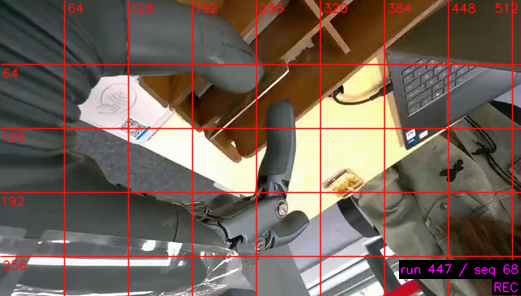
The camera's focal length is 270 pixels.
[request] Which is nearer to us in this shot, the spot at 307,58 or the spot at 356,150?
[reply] The spot at 307,58
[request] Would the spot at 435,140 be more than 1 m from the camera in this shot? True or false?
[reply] False
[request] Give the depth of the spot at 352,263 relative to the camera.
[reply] 3.288 m
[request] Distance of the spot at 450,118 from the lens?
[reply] 0.475 m
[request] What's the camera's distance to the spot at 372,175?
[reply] 0.567 m
